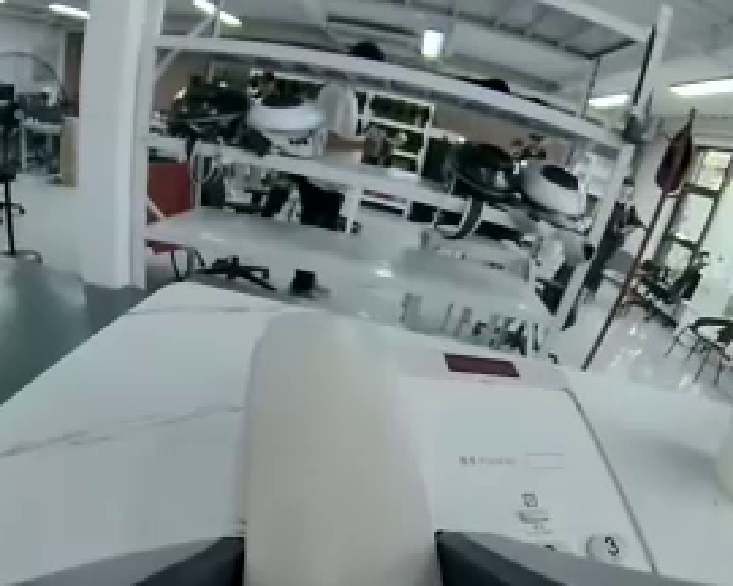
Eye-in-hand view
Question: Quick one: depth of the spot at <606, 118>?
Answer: about 5.46 m

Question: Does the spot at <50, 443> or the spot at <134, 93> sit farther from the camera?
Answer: the spot at <134, 93>

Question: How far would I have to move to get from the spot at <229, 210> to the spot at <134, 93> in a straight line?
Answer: about 0.96 m

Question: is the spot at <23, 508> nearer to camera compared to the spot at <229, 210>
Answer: yes

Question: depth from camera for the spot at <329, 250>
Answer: about 1.92 m

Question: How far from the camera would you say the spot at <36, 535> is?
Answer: about 0.12 m

